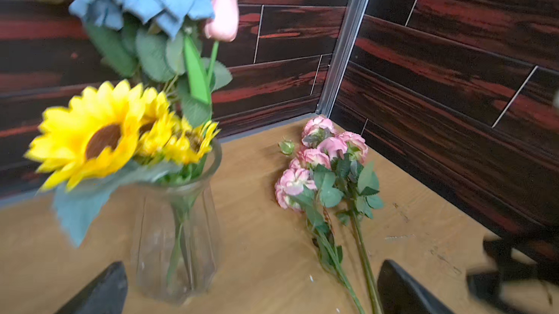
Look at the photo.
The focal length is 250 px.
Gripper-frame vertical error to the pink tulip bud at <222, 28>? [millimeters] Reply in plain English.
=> The up/down move of the end effector in its own frame that lines it up with the pink tulip bud at <222, 28> is 61 mm up.
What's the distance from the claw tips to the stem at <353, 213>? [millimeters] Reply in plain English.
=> From the fingertips, the distance to the stem at <353, 213> comes to 399 mm.
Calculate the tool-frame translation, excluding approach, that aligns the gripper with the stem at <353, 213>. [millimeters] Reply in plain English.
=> The in-plane displacement from the gripper axis to the stem at <353, 213> amounts to 183 mm right and 232 mm down.
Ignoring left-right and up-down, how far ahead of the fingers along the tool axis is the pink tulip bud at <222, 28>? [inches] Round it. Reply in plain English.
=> Depth-wise, along the approach, the pink tulip bud at <222, 28> lies in front of the fingers by 7 in.
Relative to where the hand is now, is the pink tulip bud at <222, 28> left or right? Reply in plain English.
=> The pink tulip bud at <222, 28> is positioned to the gripper's left.
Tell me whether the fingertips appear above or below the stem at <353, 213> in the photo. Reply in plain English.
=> The fingertips appear below the stem at <353, 213> in the photo.
